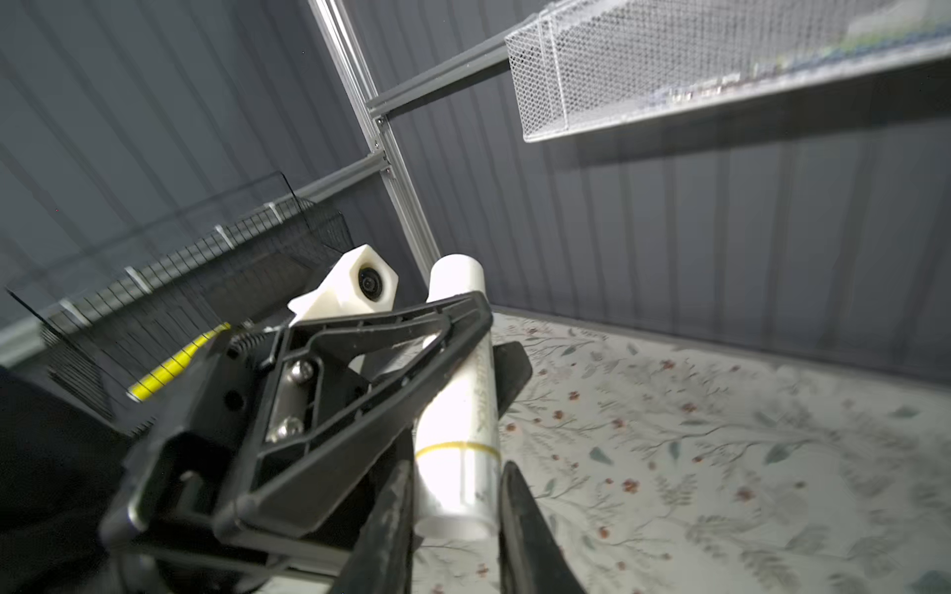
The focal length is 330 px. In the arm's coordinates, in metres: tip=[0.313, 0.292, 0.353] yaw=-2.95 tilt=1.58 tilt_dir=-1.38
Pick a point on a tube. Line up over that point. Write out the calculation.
Tube: pixel (461, 427)
Spot straight below the gripper: below the image
Gap right in the image ≈ 0.007 m
Gap up in the image ≈ 0.004 m
Image right, in the arm's axes = (cos(yaw), sin(yaw)) = (cos(-2.95), sin(-2.95)) = (-0.982, -0.190)
Image up, in the arm's axes = (-sin(yaw), cos(yaw)) = (0.190, -0.982)
Move = gap right · image right + gap up · image up = 0.007 · (-0.982, -0.190) + 0.004 · (0.190, -0.982) = (-0.006, -0.005) m
Target = tip + move = (0.313, 0.292) + (-0.006, -0.005) = (0.307, 0.287) m
Distance to move = √((-0.006)² + (-0.005)²) = 0.008 m
Lined up before the move (within 0.02 m)? 0.008 < 0.02, so yes
